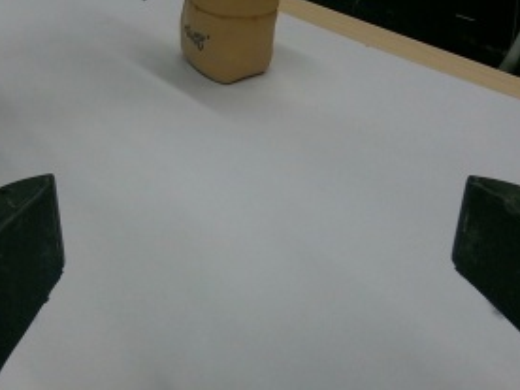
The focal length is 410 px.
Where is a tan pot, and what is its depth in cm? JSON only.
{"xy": [228, 16], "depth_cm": 29.8}
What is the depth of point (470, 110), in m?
0.319
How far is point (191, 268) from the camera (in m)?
0.203
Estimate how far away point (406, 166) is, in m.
0.265
